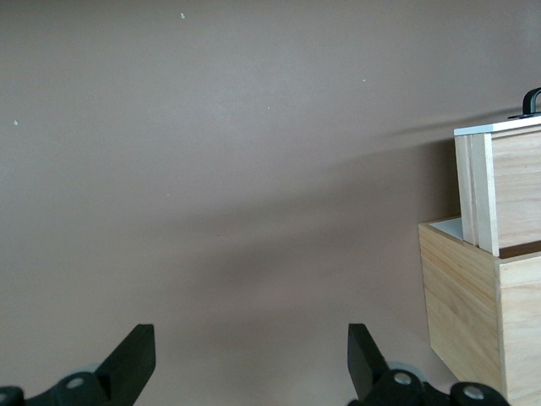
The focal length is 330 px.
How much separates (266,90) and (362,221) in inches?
10.96

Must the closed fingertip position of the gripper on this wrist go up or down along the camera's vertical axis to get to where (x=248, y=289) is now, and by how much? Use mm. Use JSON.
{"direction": "down", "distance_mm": 90}

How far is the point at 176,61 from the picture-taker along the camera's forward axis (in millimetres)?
516

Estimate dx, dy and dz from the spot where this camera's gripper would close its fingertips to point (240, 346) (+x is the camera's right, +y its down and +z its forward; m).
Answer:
(-0.052, 0.203, 0.457)

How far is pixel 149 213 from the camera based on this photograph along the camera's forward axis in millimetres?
562

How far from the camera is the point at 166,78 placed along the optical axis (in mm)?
521

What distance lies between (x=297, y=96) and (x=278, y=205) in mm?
185

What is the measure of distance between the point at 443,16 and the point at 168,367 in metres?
0.781

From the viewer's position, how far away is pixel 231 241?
0.580 m

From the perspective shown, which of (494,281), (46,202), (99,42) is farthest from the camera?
(46,202)

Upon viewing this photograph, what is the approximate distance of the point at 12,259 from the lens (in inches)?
22.29

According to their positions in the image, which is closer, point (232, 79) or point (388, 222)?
point (232, 79)

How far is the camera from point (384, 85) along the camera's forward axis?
539mm

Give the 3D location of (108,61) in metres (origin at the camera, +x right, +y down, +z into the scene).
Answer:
(-0.259, -0.229, 0.511)

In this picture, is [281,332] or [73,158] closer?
[73,158]

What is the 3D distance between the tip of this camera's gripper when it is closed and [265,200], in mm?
411

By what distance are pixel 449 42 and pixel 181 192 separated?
507 mm

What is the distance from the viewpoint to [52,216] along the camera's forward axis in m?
0.554

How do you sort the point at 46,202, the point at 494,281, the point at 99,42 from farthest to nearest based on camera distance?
the point at 46,202 → the point at 99,42 → the point at 494,281

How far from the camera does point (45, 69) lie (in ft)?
1.667

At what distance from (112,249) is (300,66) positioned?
44.6cm

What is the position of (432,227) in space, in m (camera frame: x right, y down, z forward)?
(0.279, 0.037, 0.572)

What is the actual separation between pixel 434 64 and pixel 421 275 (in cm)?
37.2

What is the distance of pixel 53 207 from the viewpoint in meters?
0.551

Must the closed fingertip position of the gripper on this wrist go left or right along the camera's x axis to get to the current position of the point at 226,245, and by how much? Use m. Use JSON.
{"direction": "left", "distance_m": 0.071}

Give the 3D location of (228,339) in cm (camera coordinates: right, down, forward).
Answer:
(-8.4, 25.1, 61.7)
